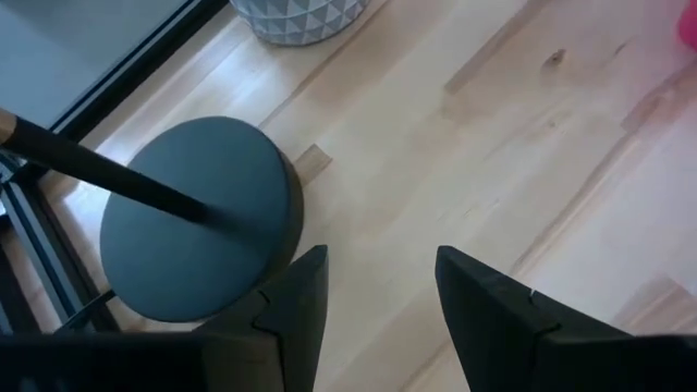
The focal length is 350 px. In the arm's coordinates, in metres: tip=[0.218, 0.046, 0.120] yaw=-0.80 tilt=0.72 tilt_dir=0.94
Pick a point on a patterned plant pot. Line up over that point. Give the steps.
Patterned plant pot: pixel (291, 22)
Where the gripper would land: (396, 297)
Error right in the image ≈ -0.072 m
Error up in the image ≈ 0.207 m
Image right, in the arm's axes = (cos(yaw), sin(yaw)) = (cos(-0.80), sin(-0.80)) = (0.697, -0.717)
Image up, in the arm's axes = (-sin(yaw), cos(yaw)) = (0.717, 0.697)
Move = error right · image right + error up · image up = -0.072 · (0.697, -0.717) + 0.207 · (0.717, 0.697) = (0.098, 0.196) m
Target = tip + move = (0.218, 0.046) + (0.098, 0.196) = (0.316, 0.242) m
Length of the move = √(0.098² + 0.196²) = 0.219 m
Lined up already (within 0.02 m)? 0.219 ≥ 0.02, so no
